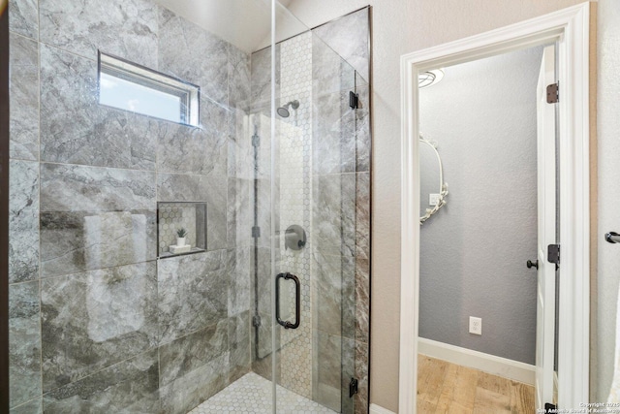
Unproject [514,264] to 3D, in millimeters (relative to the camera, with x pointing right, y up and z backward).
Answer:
(1508, -421, -2139)

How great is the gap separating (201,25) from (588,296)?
215 cm

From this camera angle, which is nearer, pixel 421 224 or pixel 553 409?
pixel 553 409

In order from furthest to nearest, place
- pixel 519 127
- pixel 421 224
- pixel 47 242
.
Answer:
pixel 421 224
pixel 519 127
pixel 47 242

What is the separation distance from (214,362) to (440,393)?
1.56 m

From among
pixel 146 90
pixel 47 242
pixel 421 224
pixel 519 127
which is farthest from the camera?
pixel 421 224

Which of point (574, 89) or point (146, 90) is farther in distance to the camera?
point (146, 90)

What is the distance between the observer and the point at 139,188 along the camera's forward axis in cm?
141

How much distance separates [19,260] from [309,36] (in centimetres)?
157

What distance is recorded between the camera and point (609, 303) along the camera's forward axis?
3.36 ft

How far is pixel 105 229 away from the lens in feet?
4.33

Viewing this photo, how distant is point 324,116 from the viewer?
152cm

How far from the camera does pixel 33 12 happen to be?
1091 millimetres

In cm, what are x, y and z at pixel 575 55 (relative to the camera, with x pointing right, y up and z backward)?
(109, 62, -119)

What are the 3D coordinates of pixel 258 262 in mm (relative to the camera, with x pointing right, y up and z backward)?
(-261, -278, -1465)

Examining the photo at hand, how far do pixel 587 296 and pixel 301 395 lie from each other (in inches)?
52.0

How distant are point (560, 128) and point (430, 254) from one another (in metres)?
1.44

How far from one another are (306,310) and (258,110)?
1.02m

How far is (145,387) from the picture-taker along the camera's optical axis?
1.44 m

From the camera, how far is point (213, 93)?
5.24 ft

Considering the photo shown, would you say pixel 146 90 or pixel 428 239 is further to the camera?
pixel 428 239

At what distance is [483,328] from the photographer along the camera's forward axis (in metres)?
2.26

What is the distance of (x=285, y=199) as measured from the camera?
1.36 meters
